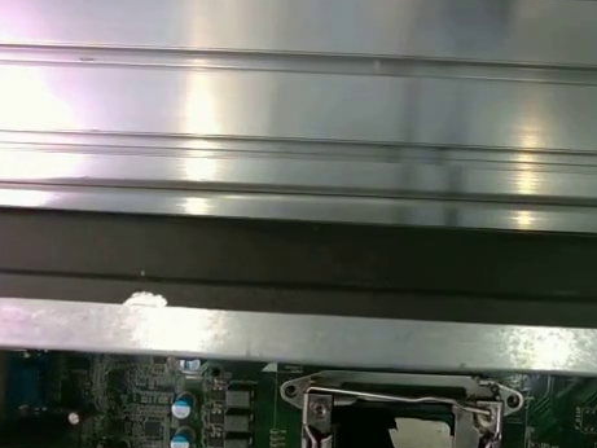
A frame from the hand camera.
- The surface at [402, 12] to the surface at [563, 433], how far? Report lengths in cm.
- 20.2 cm.
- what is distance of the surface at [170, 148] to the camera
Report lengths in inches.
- 9.5 in.
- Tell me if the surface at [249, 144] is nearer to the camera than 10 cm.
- No.
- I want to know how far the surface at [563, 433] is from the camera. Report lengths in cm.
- 21.2 cm.
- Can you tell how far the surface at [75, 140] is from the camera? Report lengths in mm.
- 241 mm.
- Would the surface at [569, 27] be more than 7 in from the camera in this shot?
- Yes.
